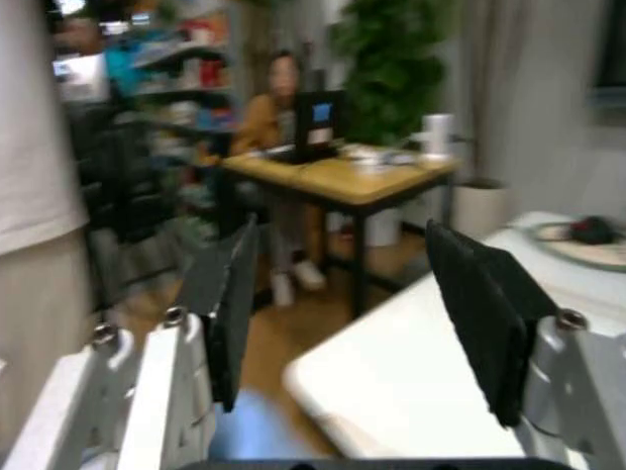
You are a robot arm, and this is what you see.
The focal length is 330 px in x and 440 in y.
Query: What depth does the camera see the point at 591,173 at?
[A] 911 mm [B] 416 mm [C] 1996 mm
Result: C
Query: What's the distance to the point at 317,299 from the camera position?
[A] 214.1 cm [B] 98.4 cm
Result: A
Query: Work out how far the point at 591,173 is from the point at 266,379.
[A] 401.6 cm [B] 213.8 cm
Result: B
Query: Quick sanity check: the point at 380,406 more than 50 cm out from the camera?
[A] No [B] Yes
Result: A
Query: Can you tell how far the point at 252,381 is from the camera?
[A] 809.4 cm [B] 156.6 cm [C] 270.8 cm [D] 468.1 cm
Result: B
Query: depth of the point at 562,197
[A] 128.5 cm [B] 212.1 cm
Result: B
